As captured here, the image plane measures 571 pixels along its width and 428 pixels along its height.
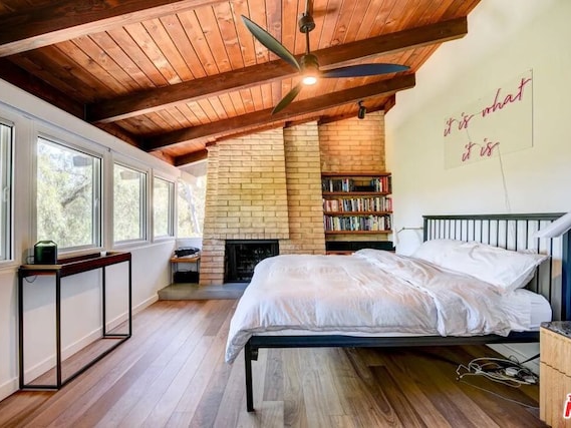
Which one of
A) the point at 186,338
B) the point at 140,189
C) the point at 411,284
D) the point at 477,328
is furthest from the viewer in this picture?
the point at 140,189

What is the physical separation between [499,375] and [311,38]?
10.2ft

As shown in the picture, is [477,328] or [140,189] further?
[140,189]

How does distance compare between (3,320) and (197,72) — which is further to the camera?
(197,72)

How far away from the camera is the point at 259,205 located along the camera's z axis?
4.77 meters

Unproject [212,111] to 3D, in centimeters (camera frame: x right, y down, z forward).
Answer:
(-91, -127, 373)

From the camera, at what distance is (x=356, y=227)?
4.95 meters

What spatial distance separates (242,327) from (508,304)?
1686 mm

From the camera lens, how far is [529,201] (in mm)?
2236

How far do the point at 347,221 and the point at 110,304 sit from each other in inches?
138

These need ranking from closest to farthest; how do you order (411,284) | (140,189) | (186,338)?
(411,284) → (186,338) → (140,189)

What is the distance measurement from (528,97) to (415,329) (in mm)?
1946

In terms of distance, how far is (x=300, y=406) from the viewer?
1860 mm

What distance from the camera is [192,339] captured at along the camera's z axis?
2.96m

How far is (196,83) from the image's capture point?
2.89 metres

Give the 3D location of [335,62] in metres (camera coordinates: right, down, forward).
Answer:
(0.50, -1.49, 2.92)

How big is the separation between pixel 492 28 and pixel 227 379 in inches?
144

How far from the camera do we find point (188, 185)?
5.45m

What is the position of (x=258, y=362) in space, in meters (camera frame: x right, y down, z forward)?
(-0.22, 1.22, 2.46)

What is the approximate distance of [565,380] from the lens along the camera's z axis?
1.42 meters

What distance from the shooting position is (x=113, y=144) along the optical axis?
332cm

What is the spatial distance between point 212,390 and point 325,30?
3005 millimetres

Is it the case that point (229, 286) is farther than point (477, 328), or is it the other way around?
point (229, 286)
